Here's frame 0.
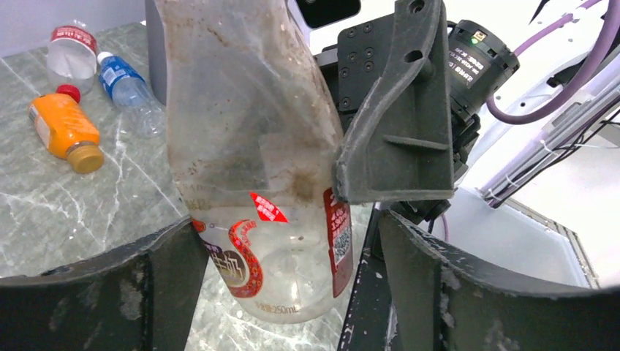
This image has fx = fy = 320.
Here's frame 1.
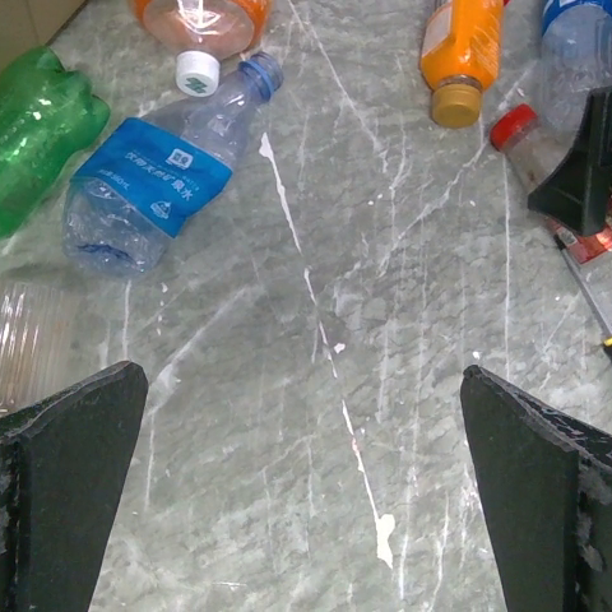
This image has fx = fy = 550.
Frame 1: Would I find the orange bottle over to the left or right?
right
